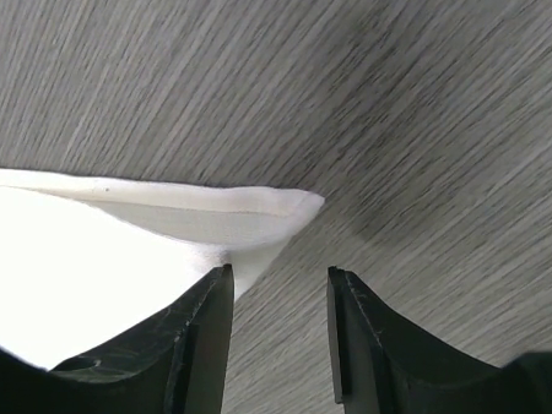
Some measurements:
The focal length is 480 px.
How much distance separates the camera from point x=85, y=0? (in centimeters) Round it. Say it as you would aloud.
Sixteen centimetres.

How much distance separates the camera from point x=433, y=262? (in centimeters) Round it. Say it as you would aloud.
Fifteen centimetres.

How much distance separates the camera from point x=264, y=165? (in centimeters) Round it. Say it as you would aloud.
Sixteen centimetres.

How much distance separates the camera from point x=341, y=205? (in centimeters) Round it. Say it as you would aloud.
Sixteen centimetres.

